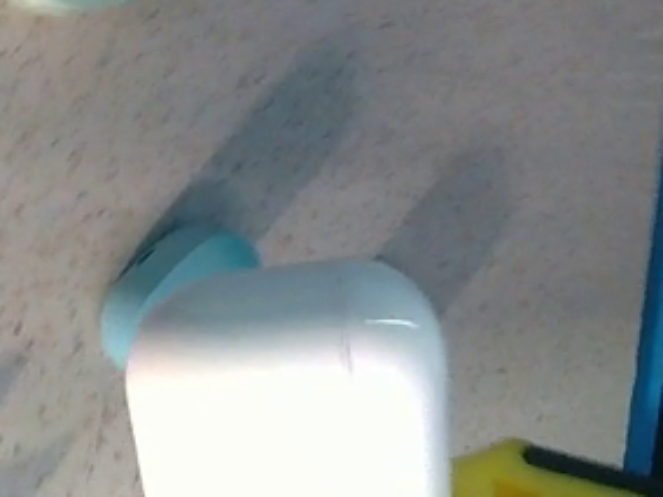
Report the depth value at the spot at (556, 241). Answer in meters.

0.536 m

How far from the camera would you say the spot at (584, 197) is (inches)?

21.8 in

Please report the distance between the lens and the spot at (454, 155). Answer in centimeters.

44.3 cm

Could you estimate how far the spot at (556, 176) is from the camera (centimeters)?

52.2 cm

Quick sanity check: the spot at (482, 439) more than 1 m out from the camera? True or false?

False

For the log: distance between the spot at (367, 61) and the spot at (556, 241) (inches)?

8.1 in

